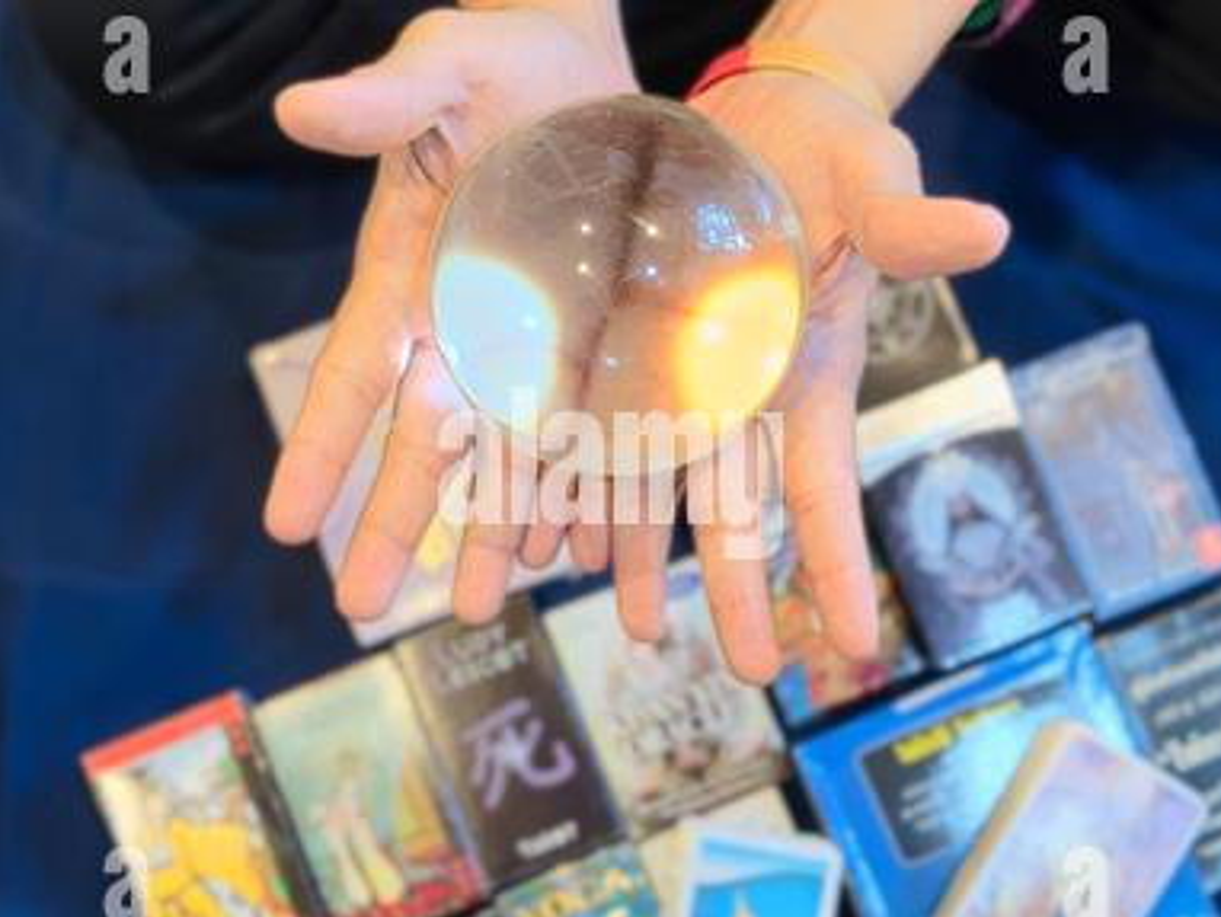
Guess how far the glass sphere is from the lens. I need it in cm. Format: JSON
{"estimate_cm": 63.9}
Of the two, the point at (672, 500) and the point at (346, 784), which one is farther back? Format: JSON
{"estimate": "point at (346, 784)"}
How far apart are the glass sphere at (618, 282) and the point at (27, 535) in real space, point to point? I need it in cm. Format: JSON
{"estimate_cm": 38.6}
Along the viewing direction, how far away is the point at (27, 535)? I need it in cm. Format: JSON
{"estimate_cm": 93.5}
Compute the depth of the point at (410, 209) in camera coordinates. I need it in cm. Format: JSON
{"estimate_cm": 71.8}
